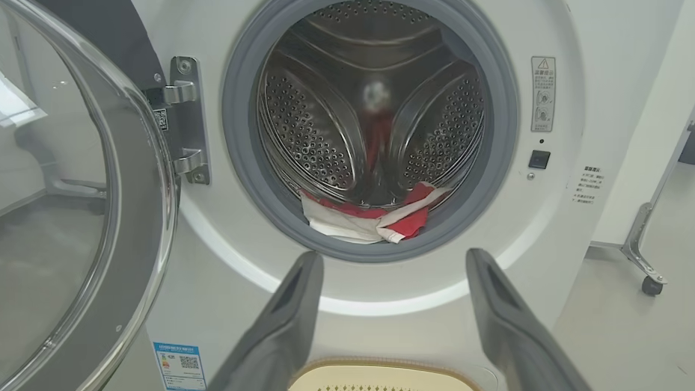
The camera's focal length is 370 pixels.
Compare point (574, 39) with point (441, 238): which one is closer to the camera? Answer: point (574, 39)
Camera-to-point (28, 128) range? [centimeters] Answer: 25.4
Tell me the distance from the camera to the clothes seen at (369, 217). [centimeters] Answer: 51.6
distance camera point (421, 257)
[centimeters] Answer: 47.4
